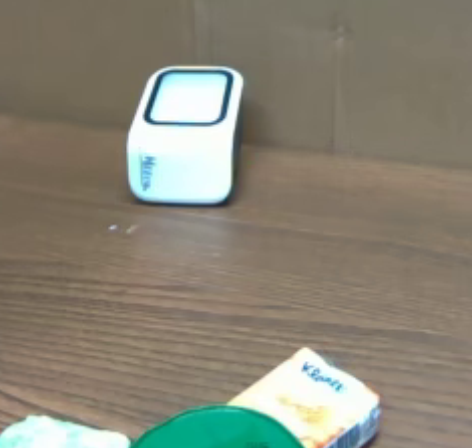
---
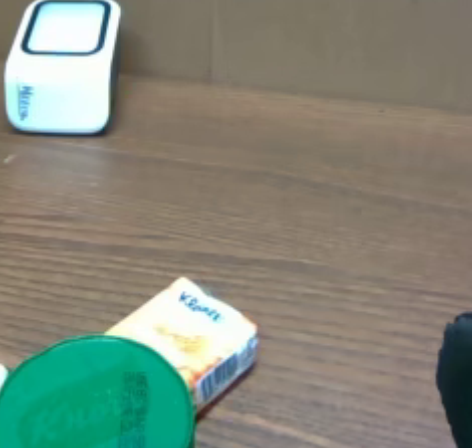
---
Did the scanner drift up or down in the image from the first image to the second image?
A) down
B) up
B)
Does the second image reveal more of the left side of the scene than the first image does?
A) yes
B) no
B)
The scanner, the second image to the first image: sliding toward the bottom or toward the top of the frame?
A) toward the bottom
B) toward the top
A)
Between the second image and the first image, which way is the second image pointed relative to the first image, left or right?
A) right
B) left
A)
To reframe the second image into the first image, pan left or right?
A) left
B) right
A)
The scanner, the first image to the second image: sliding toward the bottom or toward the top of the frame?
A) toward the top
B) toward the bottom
A)
